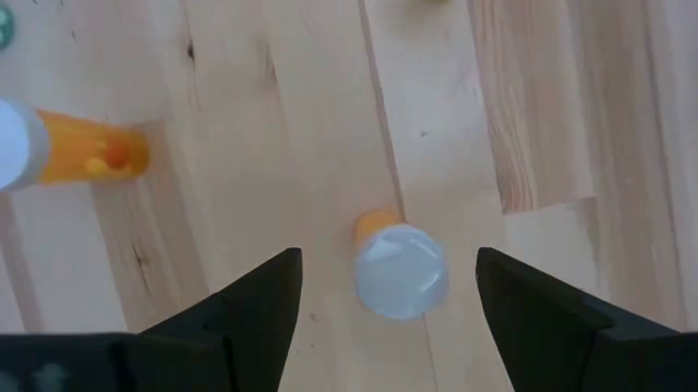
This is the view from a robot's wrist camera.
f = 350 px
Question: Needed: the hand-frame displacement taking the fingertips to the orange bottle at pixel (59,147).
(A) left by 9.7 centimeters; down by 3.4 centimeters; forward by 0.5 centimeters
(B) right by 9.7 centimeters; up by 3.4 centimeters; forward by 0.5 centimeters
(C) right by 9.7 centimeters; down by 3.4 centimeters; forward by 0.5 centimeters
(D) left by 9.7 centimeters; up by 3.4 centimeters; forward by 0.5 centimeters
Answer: D

